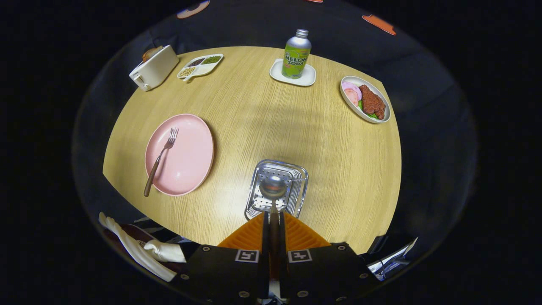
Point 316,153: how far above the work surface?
Its height is 0 mm.
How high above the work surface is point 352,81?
Its height is 20 mm.
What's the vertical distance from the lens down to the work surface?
The camera is at 276 mm.
